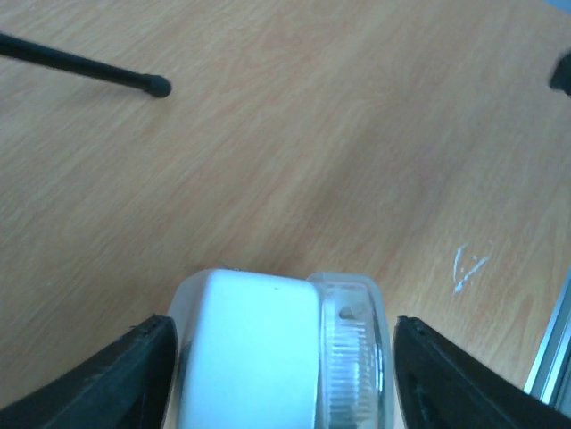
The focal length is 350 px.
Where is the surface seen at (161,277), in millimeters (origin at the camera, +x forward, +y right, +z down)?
(260, -91, 49)

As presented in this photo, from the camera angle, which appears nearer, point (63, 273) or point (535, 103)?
point (63, 273)

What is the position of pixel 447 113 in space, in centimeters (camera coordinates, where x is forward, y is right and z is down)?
(34.4, 16.3, -9.8)

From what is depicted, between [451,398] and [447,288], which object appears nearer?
[451,398]

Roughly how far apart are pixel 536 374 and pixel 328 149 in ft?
0.791

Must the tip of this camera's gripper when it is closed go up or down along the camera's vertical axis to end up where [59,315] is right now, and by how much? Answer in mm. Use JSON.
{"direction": "down", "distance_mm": 39}

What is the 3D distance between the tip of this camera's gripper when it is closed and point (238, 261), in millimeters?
178

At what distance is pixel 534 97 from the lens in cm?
36.3

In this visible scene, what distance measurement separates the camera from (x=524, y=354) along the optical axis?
0.878 ft

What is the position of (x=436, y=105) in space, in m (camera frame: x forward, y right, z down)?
(0.346, 0.154, -0.105)

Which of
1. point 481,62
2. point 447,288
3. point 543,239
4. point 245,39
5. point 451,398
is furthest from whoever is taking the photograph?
point 481,62

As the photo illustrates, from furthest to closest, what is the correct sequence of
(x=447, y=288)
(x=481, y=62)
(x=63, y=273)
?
(x=481, y=62)
(x=447, y=288)
(x=63, y=273)

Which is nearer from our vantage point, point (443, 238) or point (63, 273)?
point (63, 273)

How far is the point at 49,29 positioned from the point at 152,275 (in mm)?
263

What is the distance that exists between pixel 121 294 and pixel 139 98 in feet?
0.568

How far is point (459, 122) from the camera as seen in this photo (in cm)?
34.1

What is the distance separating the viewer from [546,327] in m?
0.277

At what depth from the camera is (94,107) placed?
305 mm

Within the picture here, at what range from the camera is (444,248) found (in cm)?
29.2

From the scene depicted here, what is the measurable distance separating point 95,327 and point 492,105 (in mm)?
409

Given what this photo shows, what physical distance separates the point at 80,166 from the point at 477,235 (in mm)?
339

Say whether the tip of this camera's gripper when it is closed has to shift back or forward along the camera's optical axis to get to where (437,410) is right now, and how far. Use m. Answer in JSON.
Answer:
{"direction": "back", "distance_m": 0.020}

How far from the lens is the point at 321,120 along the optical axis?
325 mm

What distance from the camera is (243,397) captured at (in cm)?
8.3

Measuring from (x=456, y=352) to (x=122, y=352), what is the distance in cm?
6.7

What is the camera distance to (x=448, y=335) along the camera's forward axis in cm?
26.7

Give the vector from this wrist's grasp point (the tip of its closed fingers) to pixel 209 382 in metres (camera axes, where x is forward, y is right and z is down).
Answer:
(-0.012, -0.018, 0.007)
